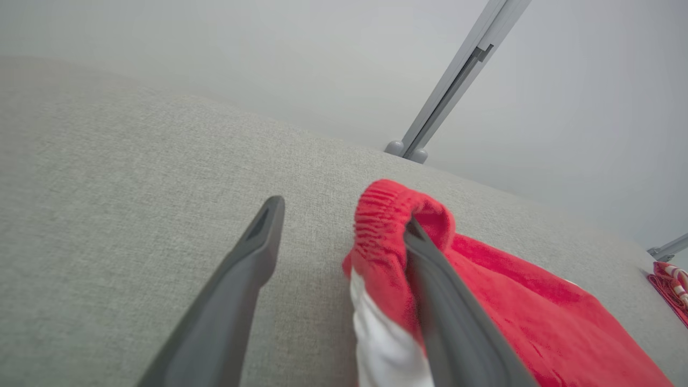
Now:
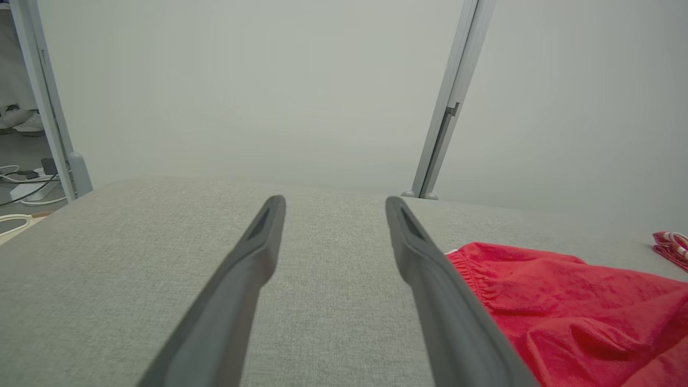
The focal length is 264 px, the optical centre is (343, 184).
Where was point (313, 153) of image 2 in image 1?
[294, 67]
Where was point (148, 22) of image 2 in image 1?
out of view
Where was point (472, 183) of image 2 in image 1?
[470, 146]
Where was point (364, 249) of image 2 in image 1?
[333, 245]
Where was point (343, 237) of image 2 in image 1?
[306, 220]
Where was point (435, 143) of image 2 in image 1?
[446, 90]
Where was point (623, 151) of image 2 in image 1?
[636, 150]
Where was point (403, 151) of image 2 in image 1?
[406, 91]
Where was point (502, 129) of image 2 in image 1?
[528, 92]
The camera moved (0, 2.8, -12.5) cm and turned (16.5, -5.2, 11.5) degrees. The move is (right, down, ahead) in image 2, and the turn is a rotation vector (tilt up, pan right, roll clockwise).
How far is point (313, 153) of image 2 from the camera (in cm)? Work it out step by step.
Same point in image 1: (294, 67)
Lens distortion: small
With the camera's turn undone = (294, 67) rotated by (-16.5, 5.2, -11.5) degrees = (308, 159)
Parallax in y = 159 - 153 = 6 px, too small to triangulate
Depth ≈ 74.3 cm
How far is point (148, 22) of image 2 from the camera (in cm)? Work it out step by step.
Same point in image 1: out of view, so can't triangulate
Depth ≈ 59.9 cm
